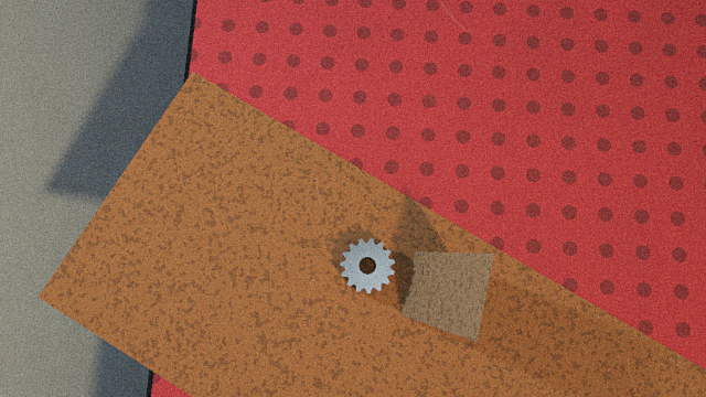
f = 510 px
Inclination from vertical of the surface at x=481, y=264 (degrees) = 17
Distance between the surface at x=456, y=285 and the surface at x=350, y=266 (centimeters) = 8.8
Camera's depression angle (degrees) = 81
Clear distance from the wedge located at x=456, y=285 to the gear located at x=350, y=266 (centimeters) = 1.5
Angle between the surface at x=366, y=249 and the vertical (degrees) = 90
